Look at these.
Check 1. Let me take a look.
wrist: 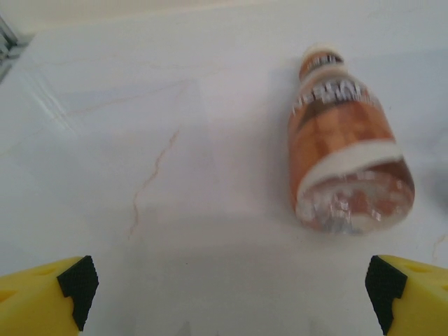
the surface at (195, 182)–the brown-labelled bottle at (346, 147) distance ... 104 mm
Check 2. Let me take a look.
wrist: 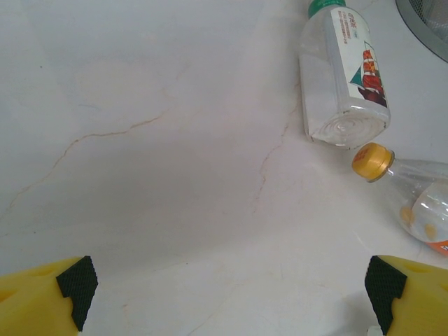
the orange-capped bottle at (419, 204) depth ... 239 mm
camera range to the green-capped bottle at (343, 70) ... 225 mm
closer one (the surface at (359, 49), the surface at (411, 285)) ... The surface at (411, 285)
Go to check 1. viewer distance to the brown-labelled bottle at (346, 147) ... 131 mm
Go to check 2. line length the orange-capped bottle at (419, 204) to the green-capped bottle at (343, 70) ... 135 mm
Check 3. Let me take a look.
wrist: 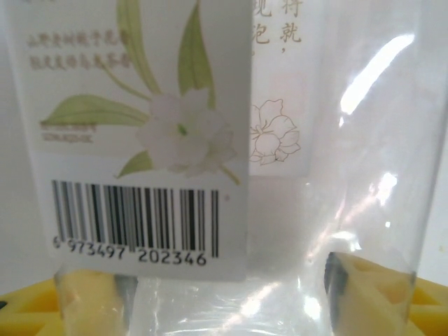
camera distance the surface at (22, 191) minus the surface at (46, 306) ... 74 mm
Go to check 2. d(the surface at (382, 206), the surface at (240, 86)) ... 179 mm
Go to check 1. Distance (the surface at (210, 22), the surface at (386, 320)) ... 343 mm
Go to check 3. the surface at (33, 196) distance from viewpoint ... 135 mm
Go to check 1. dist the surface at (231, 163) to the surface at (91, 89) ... 176 mm
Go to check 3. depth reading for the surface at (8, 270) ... 135 mm
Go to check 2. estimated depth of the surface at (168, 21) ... 287 mm
